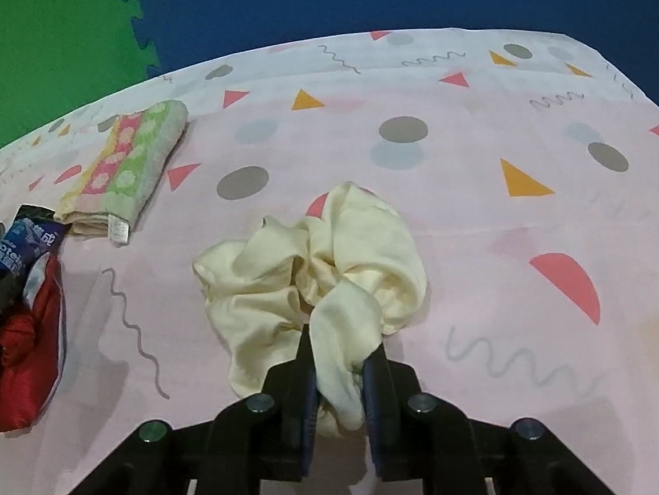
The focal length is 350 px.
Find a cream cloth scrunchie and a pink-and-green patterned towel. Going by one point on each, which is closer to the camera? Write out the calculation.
Cream cloth scrunchie: at (352, 262), depth ≈ 11.2 cm
Pink-and-green patterned towel: at (117, 185), depth ≈ 18.5 cm
Compare the depths: 11.2 < 18.5
Closer: cream cloth scrunchie
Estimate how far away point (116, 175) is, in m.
0.191
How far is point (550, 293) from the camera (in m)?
0.126
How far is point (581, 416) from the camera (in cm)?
9.2
